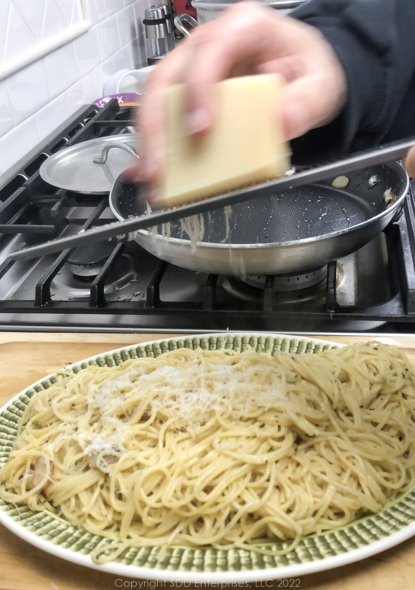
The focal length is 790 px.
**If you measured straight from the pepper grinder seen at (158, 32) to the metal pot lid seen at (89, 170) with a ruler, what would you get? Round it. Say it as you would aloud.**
Sixty-four centimetres

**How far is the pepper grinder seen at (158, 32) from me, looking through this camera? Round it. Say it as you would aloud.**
One hundred eighty-seven centimetres

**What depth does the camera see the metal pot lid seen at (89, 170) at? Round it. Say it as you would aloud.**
One hundred thirty-seven centimetres

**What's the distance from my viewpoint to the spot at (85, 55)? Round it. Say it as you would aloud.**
One hundred sixty centimetres

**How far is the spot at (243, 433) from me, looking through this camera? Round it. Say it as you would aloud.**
Ninety-five centimetres

